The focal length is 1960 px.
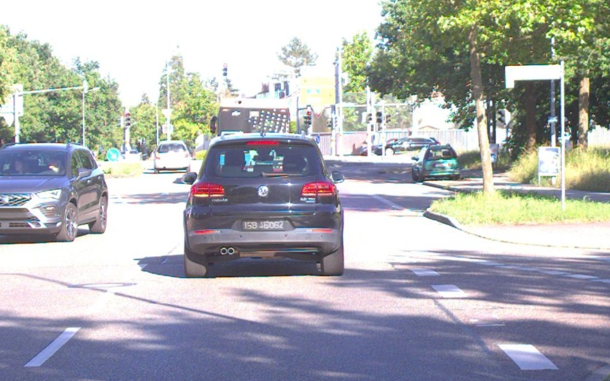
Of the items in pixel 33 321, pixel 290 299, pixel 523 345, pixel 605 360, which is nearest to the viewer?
pixel 605 360

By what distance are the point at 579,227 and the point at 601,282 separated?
42.8 feet

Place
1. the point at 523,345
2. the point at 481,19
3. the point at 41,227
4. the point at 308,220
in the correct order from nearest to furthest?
the point at 523,345 < the point at 308,220 < the point at 41,227 < the point at 481,19

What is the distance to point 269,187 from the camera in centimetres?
2151

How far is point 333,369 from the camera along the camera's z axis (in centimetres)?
1372

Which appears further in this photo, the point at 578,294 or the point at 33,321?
the point at 578,294

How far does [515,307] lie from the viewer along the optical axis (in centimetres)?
1837

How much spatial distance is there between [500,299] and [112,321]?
4.04m

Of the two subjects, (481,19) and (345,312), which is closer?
(345,312)

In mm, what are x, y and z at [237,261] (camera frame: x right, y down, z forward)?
(-756, 797, 22016)

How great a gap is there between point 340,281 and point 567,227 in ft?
44.0

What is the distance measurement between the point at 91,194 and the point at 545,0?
1121cm

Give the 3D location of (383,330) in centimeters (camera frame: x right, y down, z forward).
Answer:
(66, 116, 1641)

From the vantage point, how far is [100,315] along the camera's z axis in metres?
18.0

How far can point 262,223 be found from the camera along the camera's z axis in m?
21.5

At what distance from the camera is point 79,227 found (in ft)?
103

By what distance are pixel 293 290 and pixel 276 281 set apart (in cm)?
123

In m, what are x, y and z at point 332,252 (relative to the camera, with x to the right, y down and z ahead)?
(0.30, 0.68, 21.54)

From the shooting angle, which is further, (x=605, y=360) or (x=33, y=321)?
(x=33, y=321)

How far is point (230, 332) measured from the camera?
1620 centimetres

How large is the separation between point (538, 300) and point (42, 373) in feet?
23.4

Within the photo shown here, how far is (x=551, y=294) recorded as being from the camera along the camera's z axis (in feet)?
64.9

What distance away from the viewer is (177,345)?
49.7 feet
